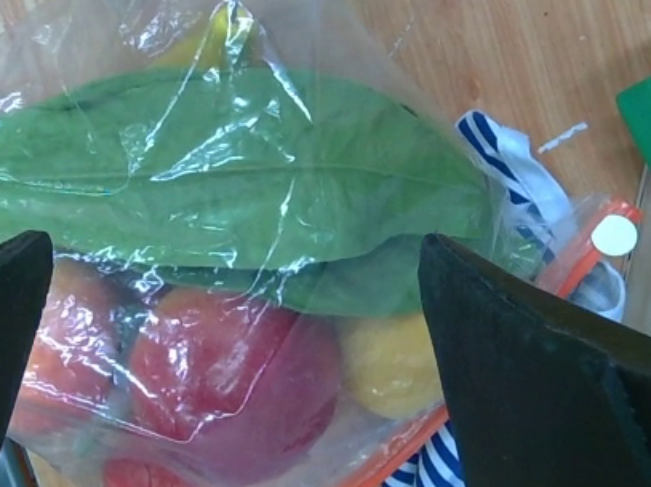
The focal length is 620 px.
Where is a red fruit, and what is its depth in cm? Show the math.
Position in the image: (237, 376)
Edge pixels: (131, 356), (329, 421)
Apparent span = √((329 - 131)² + (421 - 356)²) = 208 px
Actual span ≈ 7.1 cm
Distance = focal length · actual span / apparent span = 620 · 7.1 / 208 = 21.2 cm
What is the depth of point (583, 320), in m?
0.092
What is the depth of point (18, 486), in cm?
30.7
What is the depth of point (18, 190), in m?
0.208
